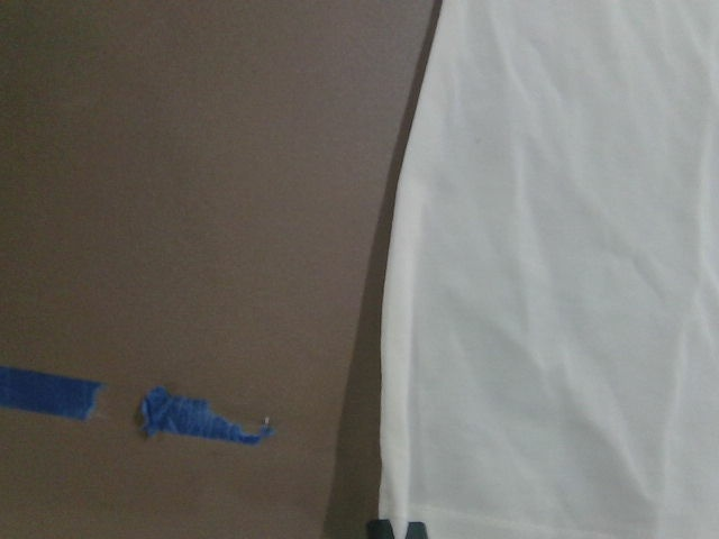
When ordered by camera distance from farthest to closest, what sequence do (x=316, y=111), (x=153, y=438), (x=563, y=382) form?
(x=563, y=382)
(x=316, y=111)
(x=153, y=438)

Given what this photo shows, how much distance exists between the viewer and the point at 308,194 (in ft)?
0.535

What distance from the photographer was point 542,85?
194 millimetres

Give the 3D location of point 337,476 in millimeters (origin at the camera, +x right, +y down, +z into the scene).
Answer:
(-7, 62, 160)

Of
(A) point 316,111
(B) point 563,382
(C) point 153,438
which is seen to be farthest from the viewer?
(B) point 563,382

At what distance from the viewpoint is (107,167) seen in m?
0.146

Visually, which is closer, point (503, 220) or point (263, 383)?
point (263, 383)

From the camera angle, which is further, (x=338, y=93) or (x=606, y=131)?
(x=606, y=131)

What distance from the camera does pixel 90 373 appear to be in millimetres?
141

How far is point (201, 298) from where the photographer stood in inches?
5.95

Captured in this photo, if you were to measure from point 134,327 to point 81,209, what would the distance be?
3.5 cm

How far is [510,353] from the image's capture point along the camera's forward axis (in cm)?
18.1

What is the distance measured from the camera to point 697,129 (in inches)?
8.54

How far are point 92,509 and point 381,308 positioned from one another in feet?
0.322

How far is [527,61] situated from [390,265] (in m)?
0.094

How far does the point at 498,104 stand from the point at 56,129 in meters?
0.141

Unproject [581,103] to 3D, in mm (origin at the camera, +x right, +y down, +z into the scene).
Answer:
(84, -64, 199)

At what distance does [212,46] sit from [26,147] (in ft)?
0.195

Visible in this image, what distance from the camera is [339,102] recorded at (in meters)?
0.169

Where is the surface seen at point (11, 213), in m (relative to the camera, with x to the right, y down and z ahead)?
(-0.092, -0.016, 0.137)

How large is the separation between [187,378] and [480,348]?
9.5 centimetres

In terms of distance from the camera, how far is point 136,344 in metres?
0.145

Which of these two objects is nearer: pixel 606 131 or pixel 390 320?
pixel 390 320
